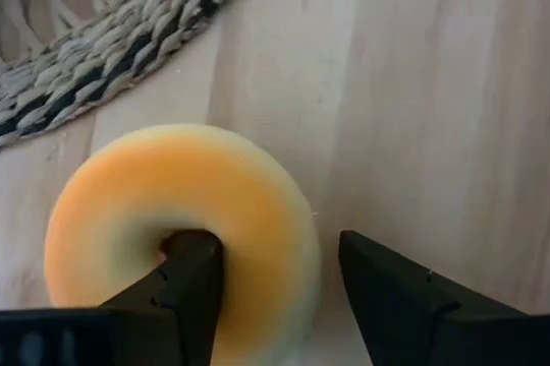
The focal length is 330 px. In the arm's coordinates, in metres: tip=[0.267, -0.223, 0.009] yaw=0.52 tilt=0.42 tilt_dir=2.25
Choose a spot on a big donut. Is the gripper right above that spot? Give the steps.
Big donut: at (179, 177)
Where the gripper would land: (286, 243)
Gap right in the image: about -0.030 m
Gap up in the image: about 0.020 m
Image right, in the arm's axes = (cos(yaw), sin(yaw)) = (cos(0.52), sin(0.52)) = (0.868, 0.497)
Image up, in the arm's axes = (-sin(yaw), cos(yaw)) = (-0.497, 0.868)
Move = gap right * image right + gap up * image up = -0.030 * (0.868, 0.497) + 0.020 * (-0.497, 0.868) = (-0.036, 0.002) m
Target = tip + move = (0.267, -0.223) + (-0.036, 0.002) = (0.231, -0.221) m
Distance to move = sqrt((-0.036)^2 + 0.002^2) = 0.036 m
Lined up (within 0.02 m)? 0.036 >= 0.02, so no
